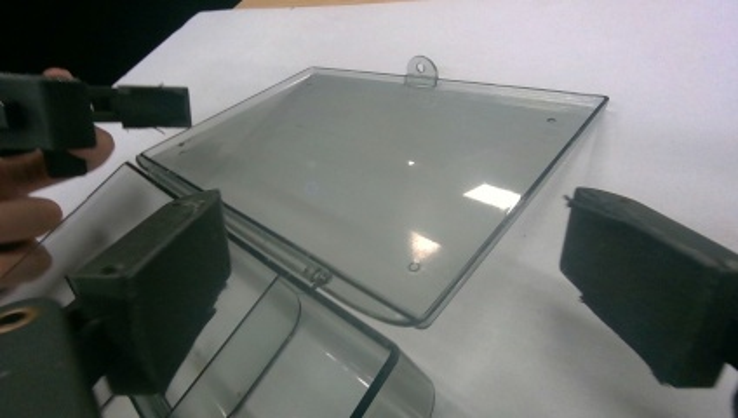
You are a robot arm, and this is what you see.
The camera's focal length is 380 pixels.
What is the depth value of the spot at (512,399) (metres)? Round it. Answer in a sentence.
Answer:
The depth of the spot at (512,399) is 0.11 m.
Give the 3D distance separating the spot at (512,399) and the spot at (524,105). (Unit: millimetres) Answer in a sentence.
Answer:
The distance of the spot at (512,399) from the spot at (524,105) is about 121 mm.
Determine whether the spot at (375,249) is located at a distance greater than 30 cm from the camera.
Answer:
no
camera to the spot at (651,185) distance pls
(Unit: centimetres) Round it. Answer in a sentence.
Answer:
In camera coordinates, the spot at (651,185) has a depth of 12 cm.
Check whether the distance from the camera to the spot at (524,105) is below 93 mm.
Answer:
no
